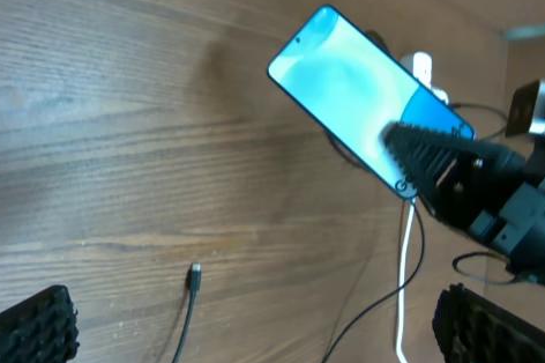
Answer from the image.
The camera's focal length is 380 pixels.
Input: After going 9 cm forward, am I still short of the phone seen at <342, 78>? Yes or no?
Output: Yes.
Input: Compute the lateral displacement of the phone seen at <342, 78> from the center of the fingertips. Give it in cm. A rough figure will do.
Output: right: 7
